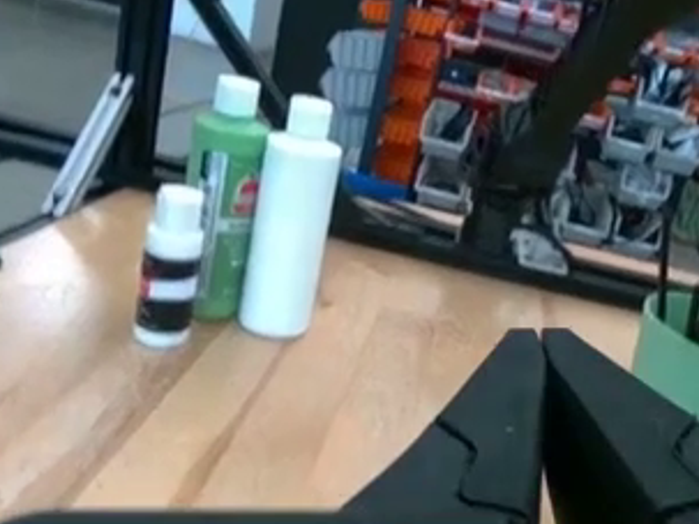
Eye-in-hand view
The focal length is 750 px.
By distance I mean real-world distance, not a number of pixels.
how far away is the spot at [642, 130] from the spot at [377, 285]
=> Roughly 173 cm.
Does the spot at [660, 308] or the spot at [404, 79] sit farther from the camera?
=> The spot at [404, 79].
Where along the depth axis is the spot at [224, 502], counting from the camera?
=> Roughly 37 cm.
